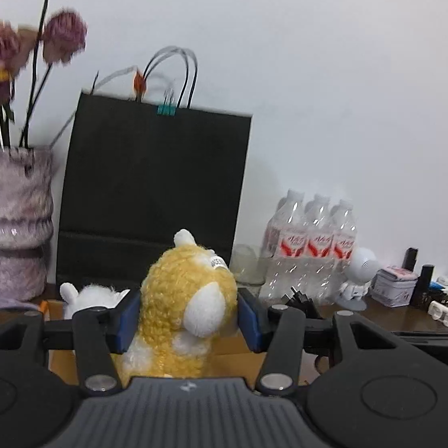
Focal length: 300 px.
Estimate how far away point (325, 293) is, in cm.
59.4
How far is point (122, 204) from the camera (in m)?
0.410
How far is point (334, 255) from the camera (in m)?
0.551
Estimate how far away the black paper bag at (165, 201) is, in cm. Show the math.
Actual size ≈ 24.8 cm
Endpoints: (63, 187), (237, 212)
Size in pixels = sqrt((237 - 63)^2 + (212 - 187)^2) = 176 px
Depth = focal length * actual size / size in pixels = 300 * 24.8 / 176 = 42.3 cm
